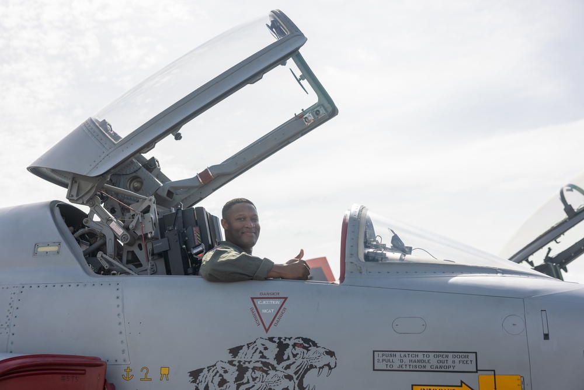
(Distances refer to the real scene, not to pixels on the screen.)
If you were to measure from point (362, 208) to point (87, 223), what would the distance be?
7.95 ft

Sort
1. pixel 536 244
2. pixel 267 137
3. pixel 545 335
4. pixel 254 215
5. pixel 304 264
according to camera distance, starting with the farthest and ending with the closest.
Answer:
pixel 536 244
pixel 267 137
pixel 254 215
pixel 304 264
pixel 545 335

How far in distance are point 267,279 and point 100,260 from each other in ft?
5.04

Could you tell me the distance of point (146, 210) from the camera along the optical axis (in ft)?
16.4

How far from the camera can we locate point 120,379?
13.0 feet

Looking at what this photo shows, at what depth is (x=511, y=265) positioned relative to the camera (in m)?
4.23

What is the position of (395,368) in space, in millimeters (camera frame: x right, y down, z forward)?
(664, 1117, 3598)

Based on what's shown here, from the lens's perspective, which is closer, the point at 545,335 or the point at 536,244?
the point at 545,335

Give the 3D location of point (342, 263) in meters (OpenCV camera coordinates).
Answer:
(0.37, 0.50, 4.08)

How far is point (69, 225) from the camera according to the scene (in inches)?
205

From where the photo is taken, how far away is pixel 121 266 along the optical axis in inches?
184

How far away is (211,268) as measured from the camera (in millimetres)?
4086

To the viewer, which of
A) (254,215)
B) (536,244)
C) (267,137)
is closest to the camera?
(254,215)

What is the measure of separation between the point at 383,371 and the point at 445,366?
1.30ft

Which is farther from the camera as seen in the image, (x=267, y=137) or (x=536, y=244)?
(x=536, y=244)

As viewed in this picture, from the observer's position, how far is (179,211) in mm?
5219

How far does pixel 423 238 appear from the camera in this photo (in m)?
4.37

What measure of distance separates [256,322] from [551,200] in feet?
22.1

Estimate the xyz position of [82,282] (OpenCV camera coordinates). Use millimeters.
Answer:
(-1616, 676, 4312)

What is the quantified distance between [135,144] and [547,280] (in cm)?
352

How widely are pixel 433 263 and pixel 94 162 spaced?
3.00 metres

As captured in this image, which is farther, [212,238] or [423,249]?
[212,238]

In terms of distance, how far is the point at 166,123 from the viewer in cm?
503
